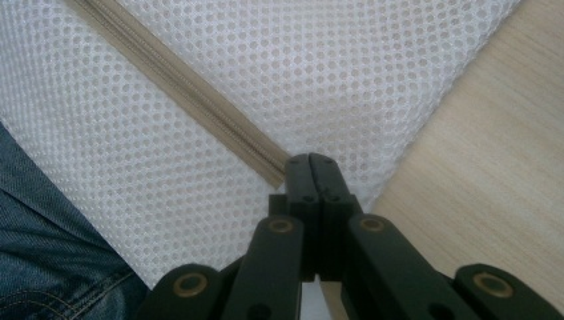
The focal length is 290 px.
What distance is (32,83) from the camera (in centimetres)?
12.1

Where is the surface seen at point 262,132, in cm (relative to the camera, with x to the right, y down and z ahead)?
(-0.6, -0.9, 9.7)

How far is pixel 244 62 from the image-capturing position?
0.110 meters

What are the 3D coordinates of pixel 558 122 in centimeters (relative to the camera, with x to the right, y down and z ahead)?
(9.3, -1.3, 9.7)

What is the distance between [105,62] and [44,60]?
4.4 cm

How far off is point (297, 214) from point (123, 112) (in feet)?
0.249

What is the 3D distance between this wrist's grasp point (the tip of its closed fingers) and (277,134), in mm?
24

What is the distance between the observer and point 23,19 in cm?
13.1

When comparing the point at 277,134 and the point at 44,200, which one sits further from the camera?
the point at 44,200

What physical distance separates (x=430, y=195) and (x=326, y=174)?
5.0cm

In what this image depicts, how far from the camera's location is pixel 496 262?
9.9 centimetres

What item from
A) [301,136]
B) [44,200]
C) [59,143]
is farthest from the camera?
[44,200]

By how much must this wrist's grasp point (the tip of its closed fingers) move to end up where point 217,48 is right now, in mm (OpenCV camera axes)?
(-34, -50, 0)

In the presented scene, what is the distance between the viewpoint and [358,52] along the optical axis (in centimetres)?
10.5

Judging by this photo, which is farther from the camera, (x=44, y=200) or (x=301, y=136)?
(x=44, y=200)

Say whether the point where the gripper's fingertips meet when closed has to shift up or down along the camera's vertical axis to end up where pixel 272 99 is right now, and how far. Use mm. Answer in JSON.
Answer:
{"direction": "up", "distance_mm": 29}

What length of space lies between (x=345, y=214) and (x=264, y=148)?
0.038 meters

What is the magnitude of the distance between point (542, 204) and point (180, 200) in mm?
123

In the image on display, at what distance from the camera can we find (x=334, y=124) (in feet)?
0.332

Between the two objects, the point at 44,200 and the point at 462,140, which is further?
the point at 44,200

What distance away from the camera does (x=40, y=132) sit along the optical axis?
0.119 meters

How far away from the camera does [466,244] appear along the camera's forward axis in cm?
10.2

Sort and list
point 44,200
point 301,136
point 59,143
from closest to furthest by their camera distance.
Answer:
point 301,136
point 59,143
point 44,200

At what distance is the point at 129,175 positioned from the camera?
0.339ft

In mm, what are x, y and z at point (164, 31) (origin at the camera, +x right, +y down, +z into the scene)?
(-44, -48, 108)

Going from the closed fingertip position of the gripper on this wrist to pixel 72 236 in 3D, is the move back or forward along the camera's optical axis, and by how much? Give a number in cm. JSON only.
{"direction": "forward", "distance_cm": 10.1}

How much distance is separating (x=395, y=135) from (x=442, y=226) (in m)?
0.038
